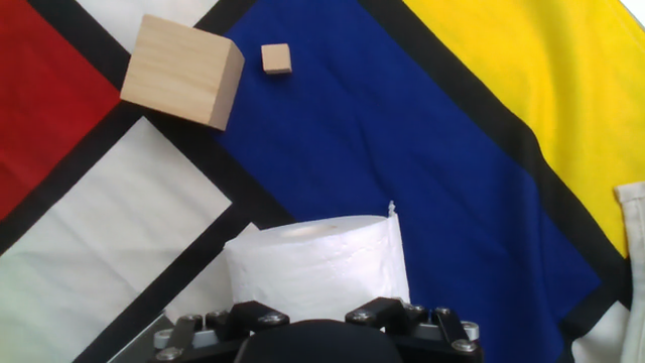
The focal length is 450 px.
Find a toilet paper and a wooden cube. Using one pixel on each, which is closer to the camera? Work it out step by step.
Toilet paper: pixel (312, 267), depth ~ 25.7 cm
Wooden cube: pixel (186, 62), depth ~ 30.4 cm
Comparison: 25.7 < 30.4
Closer to the camera: toilet paper
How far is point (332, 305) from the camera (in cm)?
25.9
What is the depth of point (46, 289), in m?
0.36
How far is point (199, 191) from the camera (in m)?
0.36
